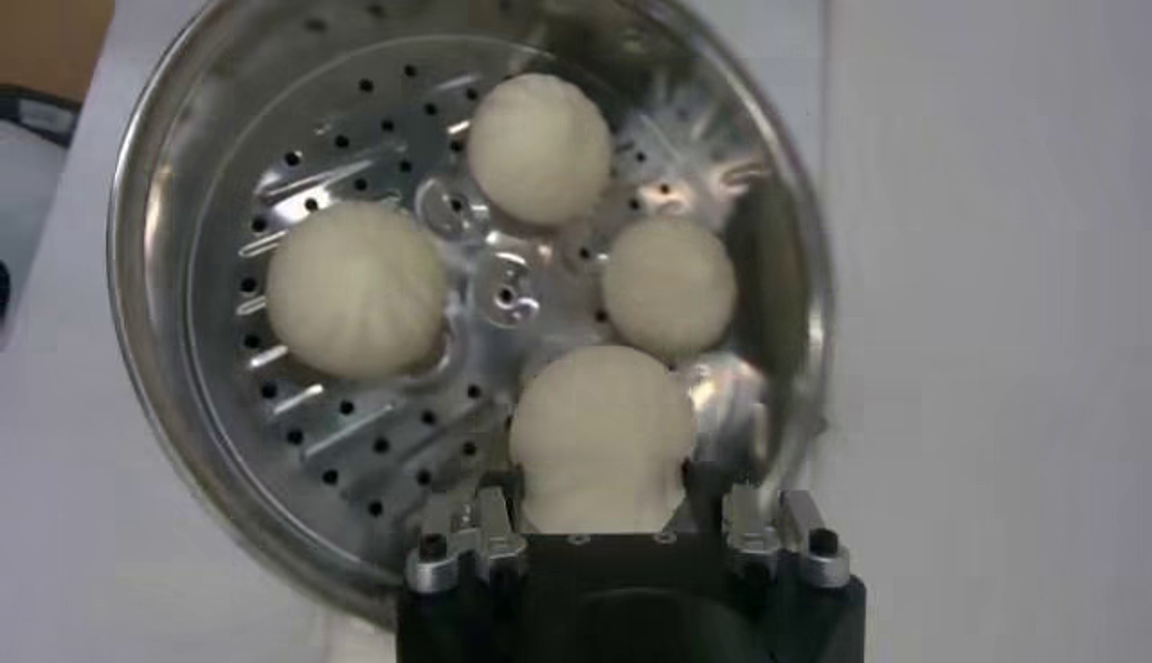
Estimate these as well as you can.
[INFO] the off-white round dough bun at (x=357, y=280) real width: 72 millimeters
